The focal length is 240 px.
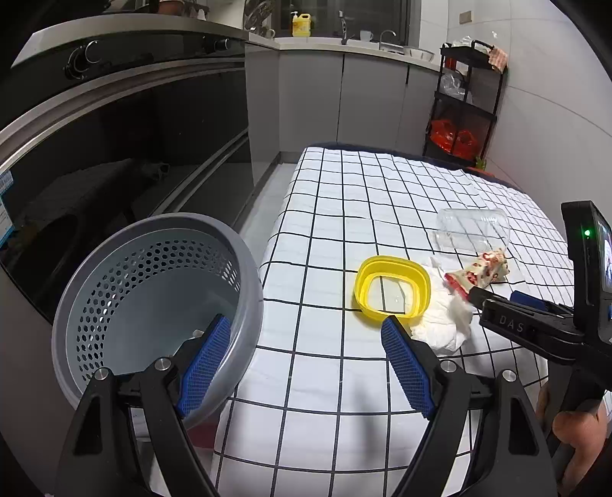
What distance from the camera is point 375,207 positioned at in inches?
12.90

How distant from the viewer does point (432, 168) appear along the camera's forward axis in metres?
0.461

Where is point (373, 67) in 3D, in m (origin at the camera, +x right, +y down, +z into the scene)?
(0.356, -1.005, 0.914)

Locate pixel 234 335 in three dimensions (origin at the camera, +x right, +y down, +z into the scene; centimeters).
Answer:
(-5.3, 5.8, 15.9)

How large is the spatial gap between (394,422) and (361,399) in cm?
3.3

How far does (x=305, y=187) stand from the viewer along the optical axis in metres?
0.358

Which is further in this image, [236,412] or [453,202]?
[453,202]

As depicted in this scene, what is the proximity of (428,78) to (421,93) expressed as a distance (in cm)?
11.0

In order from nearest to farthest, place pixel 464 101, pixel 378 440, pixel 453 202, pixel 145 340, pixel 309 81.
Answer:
pixel 378 440 → pixel 145 340 → pixel 453 202 → pixel 464 101 → pixel 309 81

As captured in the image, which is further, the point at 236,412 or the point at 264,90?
the point at 264,90

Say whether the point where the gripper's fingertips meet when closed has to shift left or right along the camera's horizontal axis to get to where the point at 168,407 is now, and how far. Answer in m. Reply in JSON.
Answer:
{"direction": "left", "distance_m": 0.041}

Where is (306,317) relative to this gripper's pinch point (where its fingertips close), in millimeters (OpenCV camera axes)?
(0, 18, 70)

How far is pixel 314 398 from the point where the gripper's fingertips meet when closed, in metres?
0.073

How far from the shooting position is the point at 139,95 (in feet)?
0.851

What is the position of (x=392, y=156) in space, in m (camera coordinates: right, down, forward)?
(0.197, -0.229, 0.480)

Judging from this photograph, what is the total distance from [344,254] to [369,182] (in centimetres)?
19.0

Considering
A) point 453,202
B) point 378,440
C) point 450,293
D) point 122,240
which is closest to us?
point 378,440

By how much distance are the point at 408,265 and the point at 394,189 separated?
7.86 inches

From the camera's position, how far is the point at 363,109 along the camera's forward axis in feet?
3.629

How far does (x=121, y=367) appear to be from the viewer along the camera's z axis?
0.233 m

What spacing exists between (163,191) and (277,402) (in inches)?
18.14

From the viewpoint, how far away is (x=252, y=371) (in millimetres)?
162

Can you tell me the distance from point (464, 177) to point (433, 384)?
550 millimetres

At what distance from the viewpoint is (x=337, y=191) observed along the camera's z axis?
0.355 m

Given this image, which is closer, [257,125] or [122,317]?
[122,317]

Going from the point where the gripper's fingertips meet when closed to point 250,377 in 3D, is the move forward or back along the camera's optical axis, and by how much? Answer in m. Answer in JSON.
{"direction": "forward", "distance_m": 0.028}

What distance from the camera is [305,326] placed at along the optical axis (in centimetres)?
19.4
